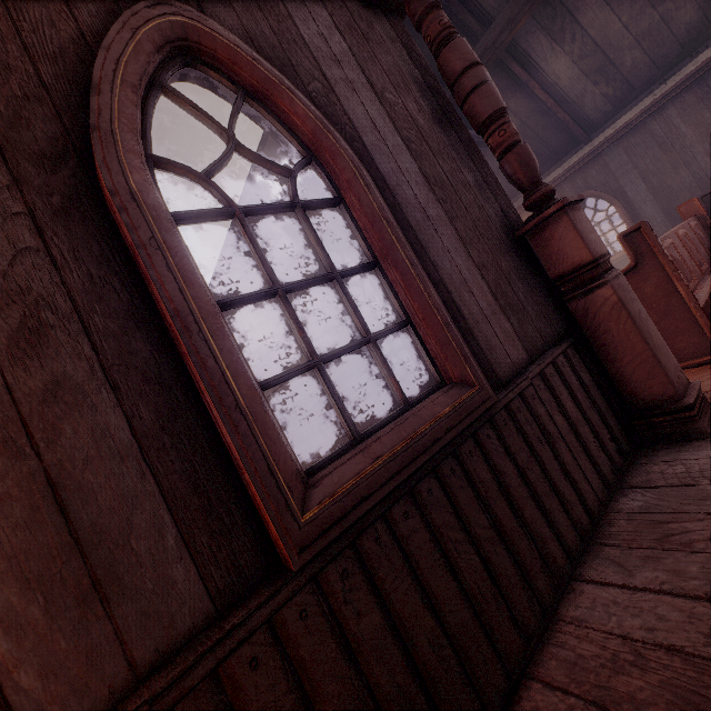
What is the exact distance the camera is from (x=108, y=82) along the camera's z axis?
1253mm

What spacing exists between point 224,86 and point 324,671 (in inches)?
92.8

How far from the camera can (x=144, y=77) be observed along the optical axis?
1385mm

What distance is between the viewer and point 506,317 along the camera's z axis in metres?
2.18

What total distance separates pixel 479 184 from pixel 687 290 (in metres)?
1.98

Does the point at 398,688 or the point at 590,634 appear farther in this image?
the point at 590,634

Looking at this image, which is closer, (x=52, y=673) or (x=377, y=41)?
(x=52, y=673)

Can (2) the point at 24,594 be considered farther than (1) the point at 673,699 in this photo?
No

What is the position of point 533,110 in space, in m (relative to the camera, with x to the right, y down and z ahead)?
(4.85, -6.67, 9.68)

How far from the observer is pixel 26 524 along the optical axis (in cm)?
83

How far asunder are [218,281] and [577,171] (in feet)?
35.1

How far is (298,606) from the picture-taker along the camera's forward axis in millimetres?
1026

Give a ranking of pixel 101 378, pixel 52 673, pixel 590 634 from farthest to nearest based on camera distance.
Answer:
pixel 590 634 > pixel 101 378 > pixel 52 673

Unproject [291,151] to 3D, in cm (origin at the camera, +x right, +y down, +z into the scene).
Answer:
(-34, -107, 187)

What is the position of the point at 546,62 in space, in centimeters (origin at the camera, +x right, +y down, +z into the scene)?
(469, -721, 876)

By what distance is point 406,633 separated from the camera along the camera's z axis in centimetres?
116

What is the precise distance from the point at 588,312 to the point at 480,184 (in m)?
1.18

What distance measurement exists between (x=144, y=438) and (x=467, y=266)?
6.17ft

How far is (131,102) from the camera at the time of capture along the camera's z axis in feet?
4.26

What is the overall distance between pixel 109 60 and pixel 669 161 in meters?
12.3

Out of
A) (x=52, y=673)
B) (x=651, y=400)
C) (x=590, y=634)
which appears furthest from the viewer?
(x=651, y=400)

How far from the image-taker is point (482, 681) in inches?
48.6

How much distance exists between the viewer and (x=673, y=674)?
3.59 ft
